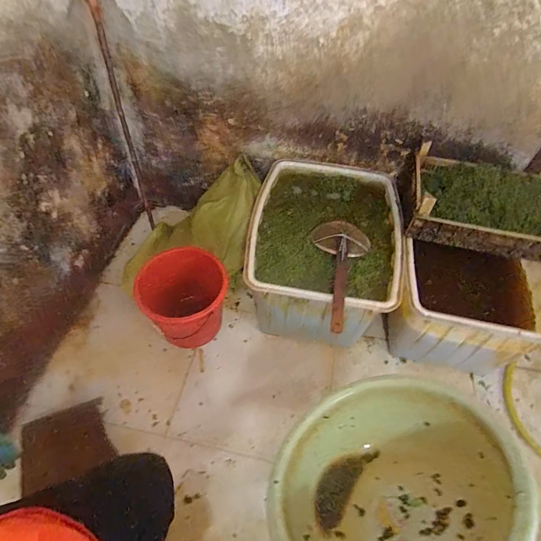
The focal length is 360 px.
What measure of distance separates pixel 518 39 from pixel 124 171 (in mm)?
1670

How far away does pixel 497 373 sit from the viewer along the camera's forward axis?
148.3 centimetres

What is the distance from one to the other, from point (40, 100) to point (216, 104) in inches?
25.94

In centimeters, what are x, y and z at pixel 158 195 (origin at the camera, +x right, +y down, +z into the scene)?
(-60.6, -40.3, 193.6)

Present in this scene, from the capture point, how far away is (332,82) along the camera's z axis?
136.7cm

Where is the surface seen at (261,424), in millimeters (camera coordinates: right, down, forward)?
(-35, 584, 1356)

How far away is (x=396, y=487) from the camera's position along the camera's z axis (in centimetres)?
65.1

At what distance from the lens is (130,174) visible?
185.8 centimetres

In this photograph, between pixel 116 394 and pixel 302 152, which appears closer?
pixel 116 394

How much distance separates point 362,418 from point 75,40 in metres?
1.568

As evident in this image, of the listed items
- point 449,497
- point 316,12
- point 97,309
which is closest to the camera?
point 449,497

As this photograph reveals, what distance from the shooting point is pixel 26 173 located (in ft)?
3.937

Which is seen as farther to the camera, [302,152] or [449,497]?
[302,152]

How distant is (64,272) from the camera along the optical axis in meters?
1.495

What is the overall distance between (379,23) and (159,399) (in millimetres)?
1578

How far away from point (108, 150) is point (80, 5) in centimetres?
54.2

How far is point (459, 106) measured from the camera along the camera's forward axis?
1350mm

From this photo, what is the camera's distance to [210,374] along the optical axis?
4.909ft

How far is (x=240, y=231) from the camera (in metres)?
1.737

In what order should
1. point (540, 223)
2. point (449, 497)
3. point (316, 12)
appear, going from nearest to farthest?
point (449, 497) → point (316, 12) → point (540, 223)

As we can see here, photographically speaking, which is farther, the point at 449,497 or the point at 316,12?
the point at 316,12

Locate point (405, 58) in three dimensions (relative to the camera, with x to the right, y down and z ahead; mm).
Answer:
(475, -745, 1257)

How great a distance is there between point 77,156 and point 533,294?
185.2 cm
